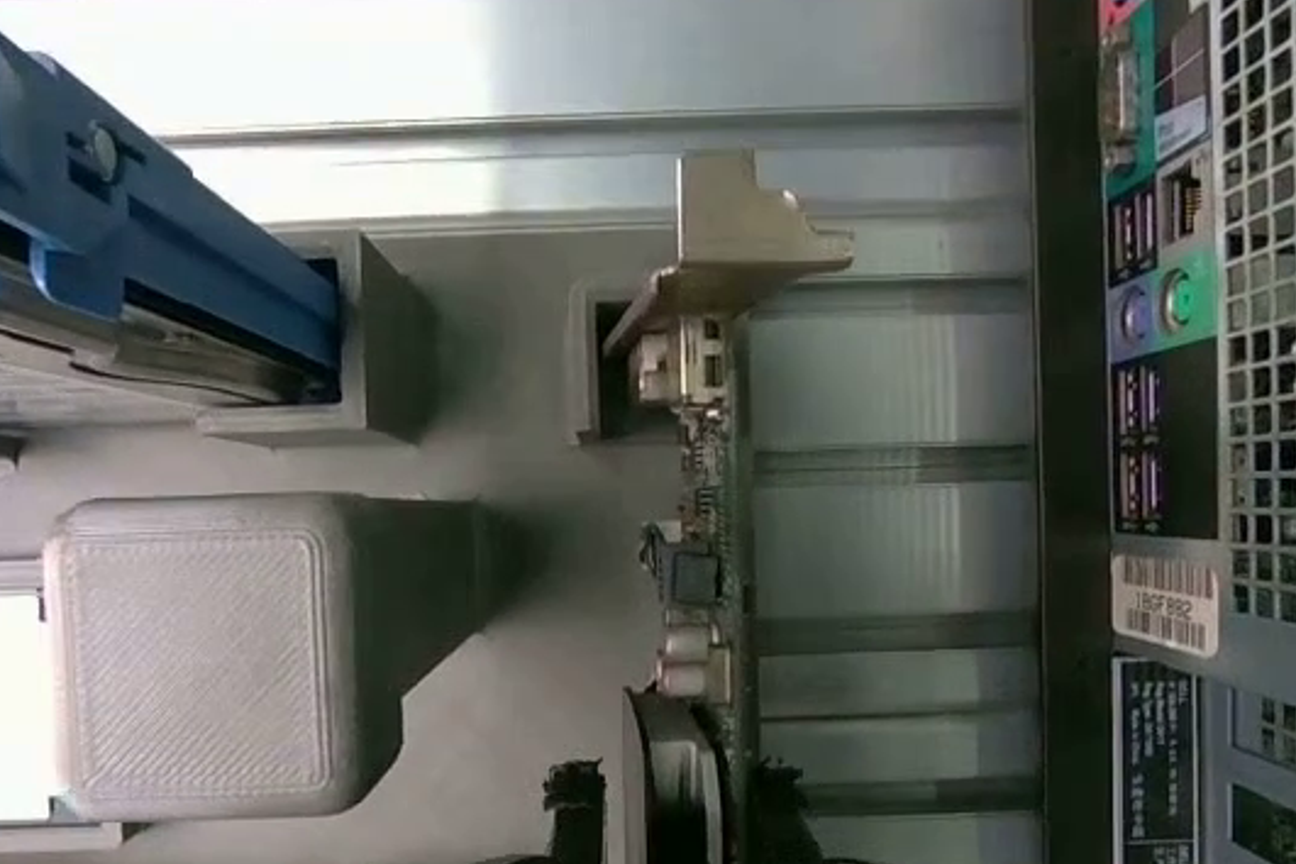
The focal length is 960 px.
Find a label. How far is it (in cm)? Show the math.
Pixel: (1162, 596)
Edges: (1162, 645), (1168, 560)
Apparent span = √((1168 − 1162)² + (645 − 560)²) = 85 px
Physical span ≈ 1.7 cm
Distance = focal length × physical span / apparent span = 960 × 1.7 / 85 = 19.2 cm
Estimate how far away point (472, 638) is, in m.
0.225
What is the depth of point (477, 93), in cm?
22.7
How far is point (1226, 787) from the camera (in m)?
0.204
